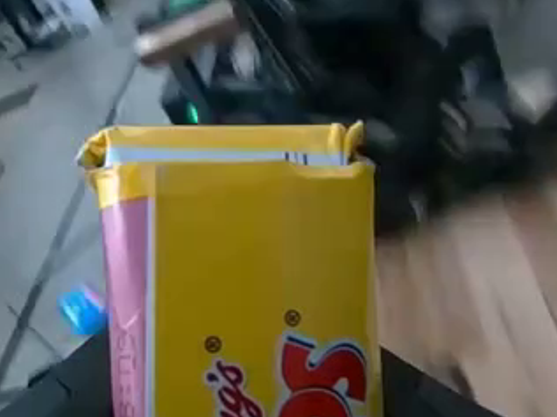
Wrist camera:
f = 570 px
How far apart are the yellow cereal box near column 249, row 354 and the spot at pixel column 2, row 340 in real space, point to point?
Options: 2.50 m | 1.72 m
2.50 m
How much distance lies between the spot at pixel column 501, row 189 and the spot at pixel column 69, row 76, point to point?
Options: 7.29 m | 4.21 m | 2.42 m
4.21 m
From this vantage point, how far off is the yellow cereal box near column 249, row 354?
Options: 0.12 m | 0.06 m | 0.21 m
0.06 m
How far does the spot at pixel column 501, row 189 lie from the point of view of this shot?
Options: 0.66 m | 1.09 m | 0.25 m | 0.40 m
0.66 m
Tell me the distance between the camera and the spot at pixel column 69, row 76.
Options: 8.27 m | 2.23 m | 1.16 m | 4.29 m
4.29 m
Is the spot at pixel column 2, row 340 less than 1 m from the camera?
Options: No | Yes
No
Please compare the spot at pixel column 270, row 189 and the spot at pixel column 27, row 261 and say which is nearer to the camera.
Options: the spot at pixel column 270, row 189 | the spot at pixel column 27, row 261
the spot at pixel column 270, row 189
